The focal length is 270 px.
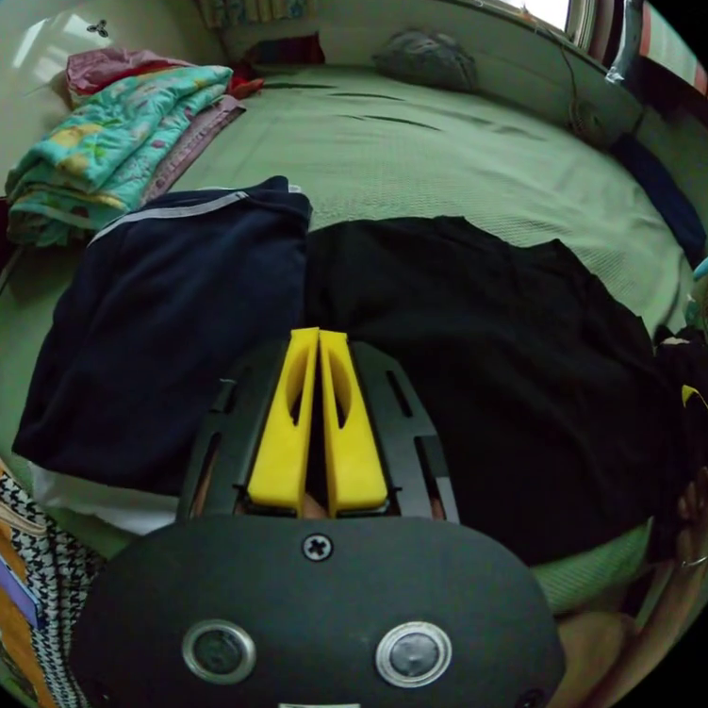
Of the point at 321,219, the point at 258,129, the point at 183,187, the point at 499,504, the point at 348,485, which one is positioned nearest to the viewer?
the point at 348,485

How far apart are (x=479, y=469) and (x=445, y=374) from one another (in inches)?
3.78

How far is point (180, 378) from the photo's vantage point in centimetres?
17.0

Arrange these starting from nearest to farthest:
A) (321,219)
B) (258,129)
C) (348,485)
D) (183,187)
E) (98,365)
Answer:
1. (348,485)
2. (98,365)
3. (321,219)
4. (183,187)
5. (258,129)

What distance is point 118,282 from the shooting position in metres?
0.160

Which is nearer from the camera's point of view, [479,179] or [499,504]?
[499,504]

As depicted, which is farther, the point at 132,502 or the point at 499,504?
the point at 499,504

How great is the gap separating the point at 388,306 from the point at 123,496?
1.013 ft

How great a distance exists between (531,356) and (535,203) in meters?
0.327

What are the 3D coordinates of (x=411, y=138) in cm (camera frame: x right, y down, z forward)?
(13.1, -43.6, 43.0)

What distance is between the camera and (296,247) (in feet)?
0.727

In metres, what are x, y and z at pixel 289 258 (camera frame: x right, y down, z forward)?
(-0.055, -0.083, 0.217)

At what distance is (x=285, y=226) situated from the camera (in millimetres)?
220

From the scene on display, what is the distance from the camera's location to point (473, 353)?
256 mm

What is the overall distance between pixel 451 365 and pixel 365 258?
0.140 m

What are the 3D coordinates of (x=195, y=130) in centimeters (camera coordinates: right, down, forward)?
(-31.6, -47.0, 36.6)

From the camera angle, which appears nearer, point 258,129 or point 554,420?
point 554,420

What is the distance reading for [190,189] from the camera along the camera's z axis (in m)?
0.356

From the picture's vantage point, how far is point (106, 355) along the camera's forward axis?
0.148 m

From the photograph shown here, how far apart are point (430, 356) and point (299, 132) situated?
20.68 inches

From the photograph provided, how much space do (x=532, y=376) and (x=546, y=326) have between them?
74mm

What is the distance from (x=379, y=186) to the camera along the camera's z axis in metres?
0.346

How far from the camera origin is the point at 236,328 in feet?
0.619
